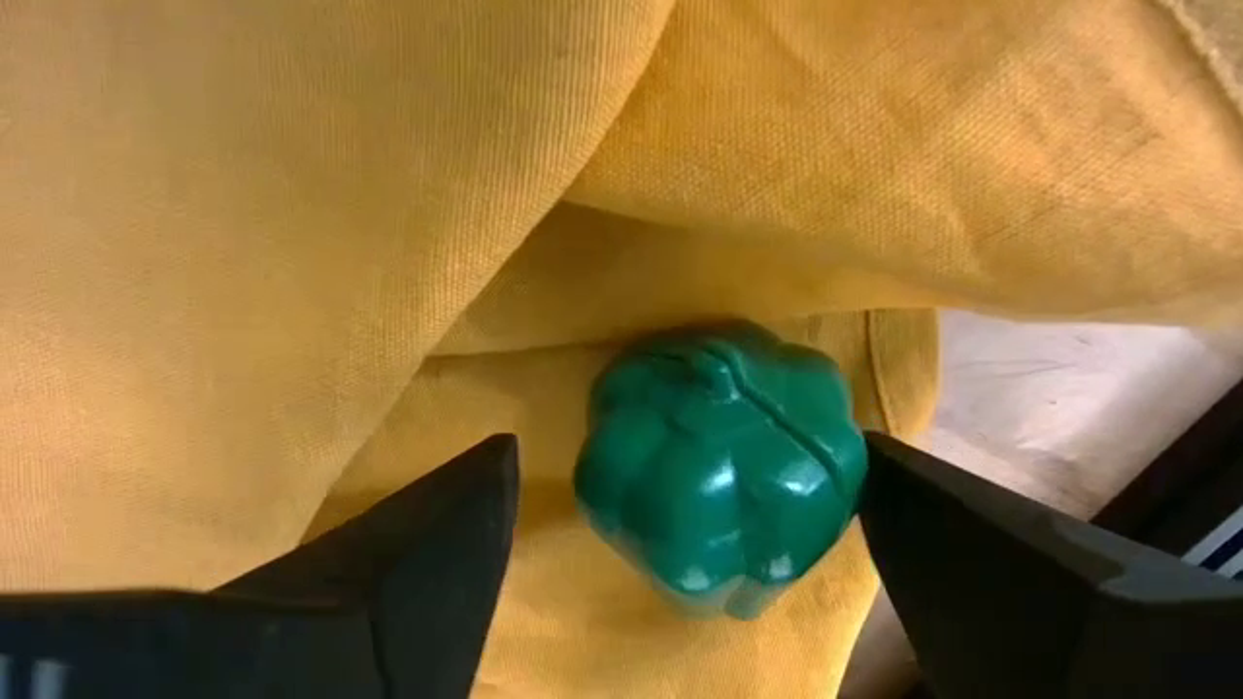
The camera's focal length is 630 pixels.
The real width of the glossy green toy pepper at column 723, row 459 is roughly 4.3 cm.
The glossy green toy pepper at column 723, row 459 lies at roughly 8.9 cm from the camera.
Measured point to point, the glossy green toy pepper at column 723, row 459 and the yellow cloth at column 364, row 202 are 5.8 cm apart.
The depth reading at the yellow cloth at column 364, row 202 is 7.7 cm.
